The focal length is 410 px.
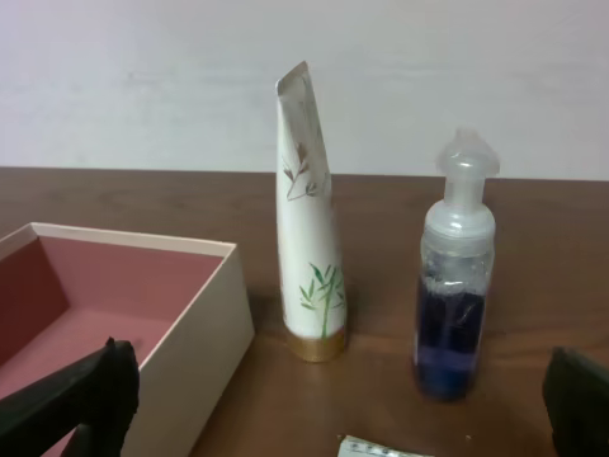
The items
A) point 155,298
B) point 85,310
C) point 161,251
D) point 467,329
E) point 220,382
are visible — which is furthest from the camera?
point 85,310

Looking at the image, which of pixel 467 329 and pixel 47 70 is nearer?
pixel 467 329

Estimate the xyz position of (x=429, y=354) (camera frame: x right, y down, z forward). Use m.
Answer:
(0.083, 0.084, 0.266)

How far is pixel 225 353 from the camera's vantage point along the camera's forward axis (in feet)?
0.97

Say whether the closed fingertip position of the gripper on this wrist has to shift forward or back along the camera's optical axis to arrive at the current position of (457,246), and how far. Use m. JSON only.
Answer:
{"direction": "forward", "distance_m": 0.130}

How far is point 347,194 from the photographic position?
560 millimetres

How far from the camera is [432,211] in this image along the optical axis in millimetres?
245

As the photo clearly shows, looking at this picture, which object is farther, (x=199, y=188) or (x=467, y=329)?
(x=199, y=188)

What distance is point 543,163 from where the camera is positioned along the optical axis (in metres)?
0.54

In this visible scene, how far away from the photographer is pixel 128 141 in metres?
0.68

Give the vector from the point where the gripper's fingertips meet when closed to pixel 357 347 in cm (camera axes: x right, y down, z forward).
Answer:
(3.4, 6.0, 23.0)

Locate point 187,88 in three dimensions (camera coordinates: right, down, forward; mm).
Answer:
(-167, -202, 607)

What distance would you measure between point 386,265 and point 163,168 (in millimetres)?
441

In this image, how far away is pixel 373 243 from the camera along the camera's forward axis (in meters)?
0.45

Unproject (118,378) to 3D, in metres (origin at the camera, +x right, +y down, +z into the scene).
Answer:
(-0.039, 0.032, 0.091)

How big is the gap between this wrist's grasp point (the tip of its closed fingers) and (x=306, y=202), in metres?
0.16

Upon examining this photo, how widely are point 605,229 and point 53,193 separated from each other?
741 mm

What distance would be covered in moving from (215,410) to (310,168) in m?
0.18

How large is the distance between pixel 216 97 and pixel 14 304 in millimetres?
373

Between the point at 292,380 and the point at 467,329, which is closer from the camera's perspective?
the point at 467,329

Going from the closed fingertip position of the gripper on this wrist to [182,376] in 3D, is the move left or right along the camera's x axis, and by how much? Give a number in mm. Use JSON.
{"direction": "left", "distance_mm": 78}

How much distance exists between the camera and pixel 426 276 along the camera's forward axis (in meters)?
0.25

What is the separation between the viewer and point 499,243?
1.409ft

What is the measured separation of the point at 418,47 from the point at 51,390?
530 millimetres

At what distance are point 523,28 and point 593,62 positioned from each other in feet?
0.31

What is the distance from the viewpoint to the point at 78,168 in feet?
2.40

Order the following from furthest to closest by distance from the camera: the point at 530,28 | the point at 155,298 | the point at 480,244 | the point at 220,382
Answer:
the point at 530,28, the point at 155,298, the point at 220,382, the point at 480,244
